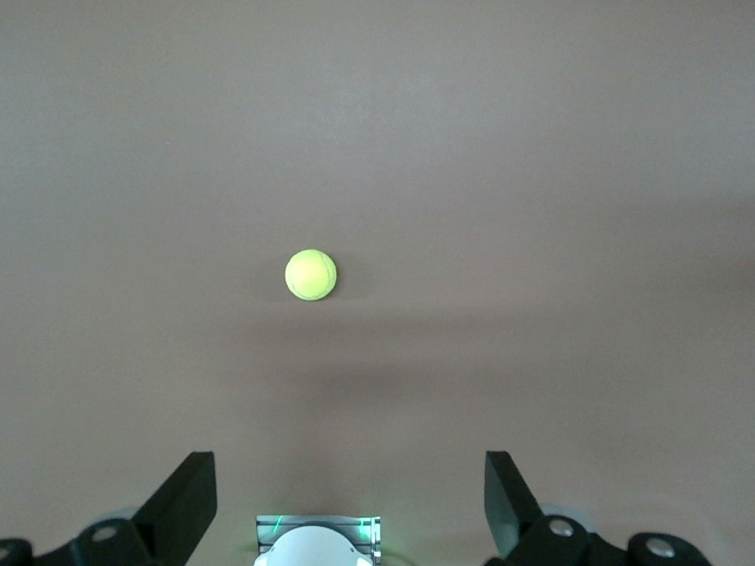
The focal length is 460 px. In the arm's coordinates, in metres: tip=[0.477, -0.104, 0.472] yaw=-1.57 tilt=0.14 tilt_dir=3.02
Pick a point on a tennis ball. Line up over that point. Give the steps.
Tennis ball: pixel (310, 270)
Spot straight below the gripper: (379, 254)
Gap right in the image ≈ -0.087 m
Gap up in the image ≈ -0.012 m
Image right, in the arm's axes = (cos(yaw), sin(yaw)) = (cos(-1.57), sin(-1.57)) = (0.001, -1.000)
Image up, in the arm's axes = (-sin(yaw), cos(yaw)) = (1.000, 0.001)
Move = gap right · image right + gap up · image up = -0.087 · (0.001, -1.000) + (-0.012) · (1.000, 0.001) = (-0.012, 0.087) m
Goal = tip + move = (0.477, -0.104) + (-0.012, 0.087) = (0.465, -0.017) m
Length of the move = √((-0.012)² + 0.087²) = 0.088 m
Already lined up (within 0.02 m)? 0.088 ≥ 0.02, so no
